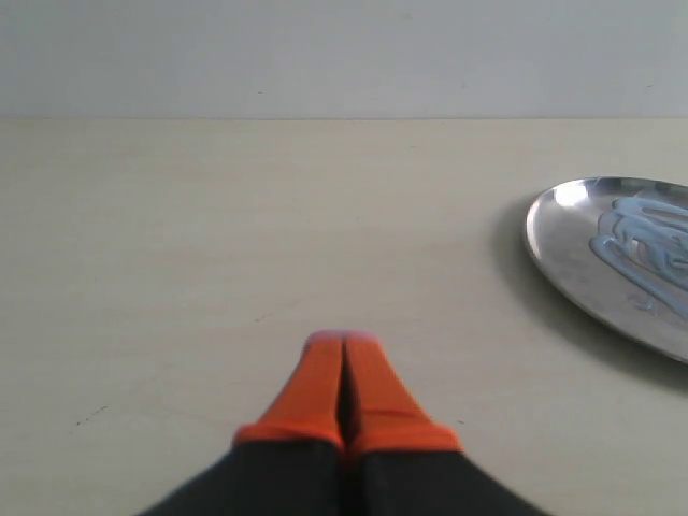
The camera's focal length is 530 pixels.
<question>Find a plate. Give the pixel, then the depth in inches.</question>
<answer>618,259, 17.5in</answer>
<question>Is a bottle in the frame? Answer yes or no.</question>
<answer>no</answer>
